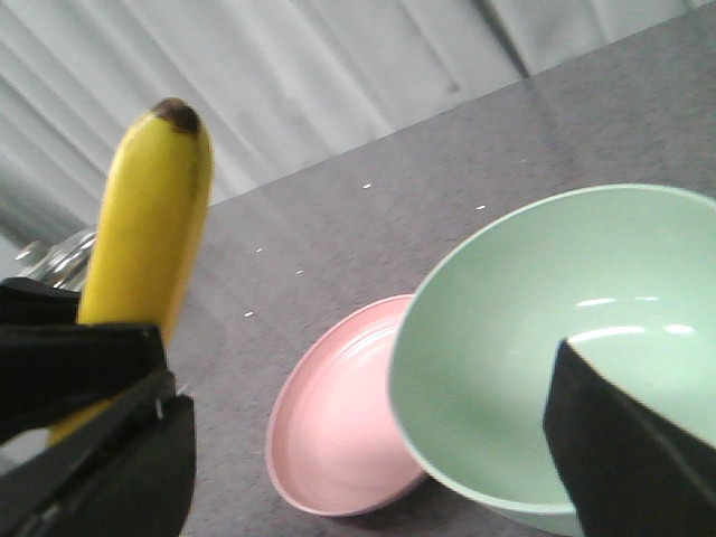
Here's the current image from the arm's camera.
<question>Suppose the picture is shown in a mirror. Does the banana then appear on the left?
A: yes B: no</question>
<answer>B: no</answer>
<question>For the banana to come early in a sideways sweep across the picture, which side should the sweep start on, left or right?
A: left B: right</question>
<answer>A: left</answer>
